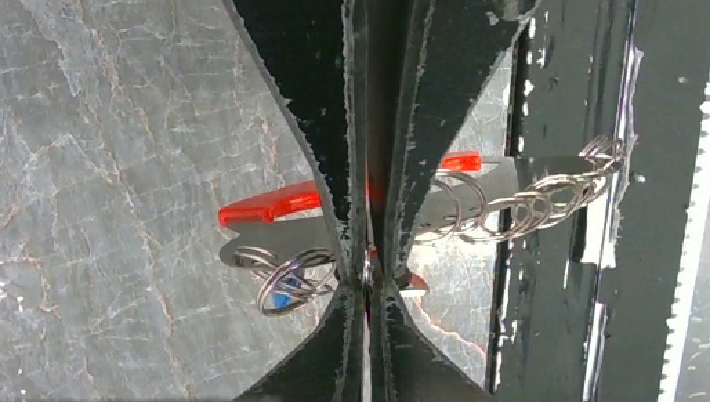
The photo places the spot at pixel (573,151) at a depth of 35.9 cm.
The spot at pixel (687,37) lies at a distance from the spot at pixel (573,151) of about 9.2 cm.
The camera sees the spot at pixel (584,337) at a depth of 38.3 cm.
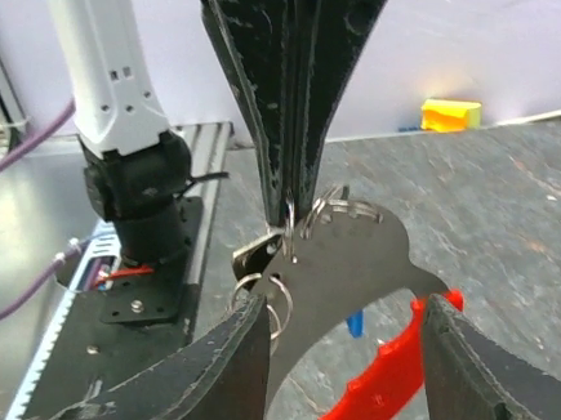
The photo places the spot at pixel (504,258) at a depth of 52.3 cm.
The spot at pixel (195,307) lies at a distance from the spot at pixel (200,164) of about 27.6 cm.
The camera sees the spot at pixel (178,229) at a depth of 56.7 cm.
